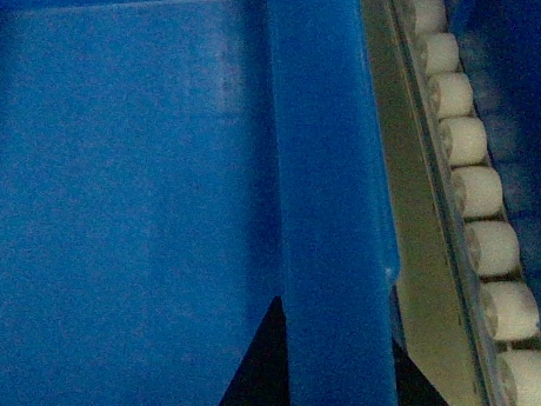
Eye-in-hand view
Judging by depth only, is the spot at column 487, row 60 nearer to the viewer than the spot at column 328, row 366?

no

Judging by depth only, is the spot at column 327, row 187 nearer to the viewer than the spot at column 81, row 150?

yes

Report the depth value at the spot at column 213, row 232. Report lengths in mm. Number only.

242

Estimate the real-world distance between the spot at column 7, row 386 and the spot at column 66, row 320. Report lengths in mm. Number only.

40

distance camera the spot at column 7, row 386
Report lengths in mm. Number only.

225

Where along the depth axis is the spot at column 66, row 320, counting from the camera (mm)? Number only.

230

